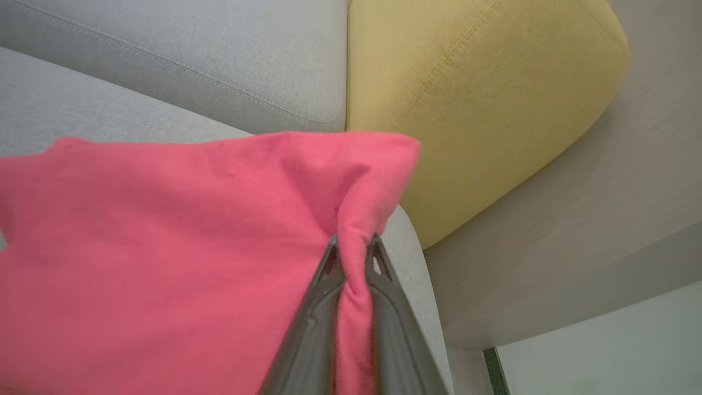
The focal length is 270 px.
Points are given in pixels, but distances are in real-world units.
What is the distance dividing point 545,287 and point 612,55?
353 millimetres

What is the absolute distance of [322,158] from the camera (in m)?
0.111

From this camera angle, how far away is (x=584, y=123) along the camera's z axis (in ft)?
1.332

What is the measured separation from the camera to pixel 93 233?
12.2 centimetres

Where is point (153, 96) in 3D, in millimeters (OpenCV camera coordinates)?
(-289, -180, 385)

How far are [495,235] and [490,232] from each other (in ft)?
0.047

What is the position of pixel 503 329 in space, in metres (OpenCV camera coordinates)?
(0.331, 0.242, 0.582)

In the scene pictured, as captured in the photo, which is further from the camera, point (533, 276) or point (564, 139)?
point (533, 276)

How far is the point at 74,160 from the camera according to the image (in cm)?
13.3

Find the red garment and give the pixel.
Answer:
(164, 247)

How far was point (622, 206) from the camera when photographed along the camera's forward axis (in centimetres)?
38.3

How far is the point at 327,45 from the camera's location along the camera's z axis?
0.632 metres

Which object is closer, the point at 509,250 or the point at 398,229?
the point at 398,229

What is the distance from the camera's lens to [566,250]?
436mm

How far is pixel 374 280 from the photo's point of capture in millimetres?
78

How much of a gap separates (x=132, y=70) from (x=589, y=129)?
2.352 feet

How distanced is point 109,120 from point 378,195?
0.272 meters
